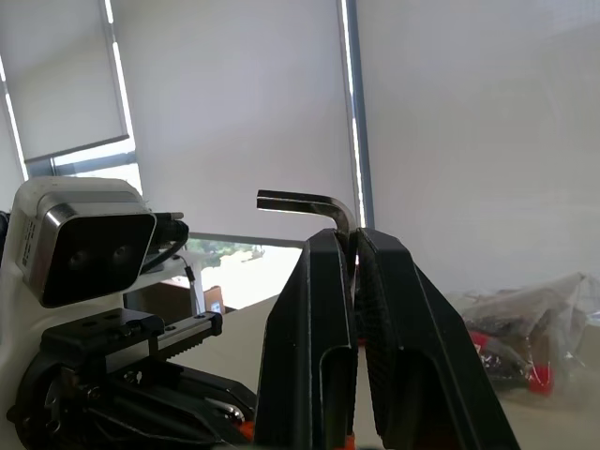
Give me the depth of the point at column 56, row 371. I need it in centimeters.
approx. 13.0 centimeters

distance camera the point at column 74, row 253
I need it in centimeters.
approx. 12.7 centimeters

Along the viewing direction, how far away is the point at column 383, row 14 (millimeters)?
approx. 854 millimeters

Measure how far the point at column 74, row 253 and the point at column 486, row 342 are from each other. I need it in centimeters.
approx. 44.1 centimeters

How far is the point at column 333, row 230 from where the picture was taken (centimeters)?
approx. 9.9 centimeters

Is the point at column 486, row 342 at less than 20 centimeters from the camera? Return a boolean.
false

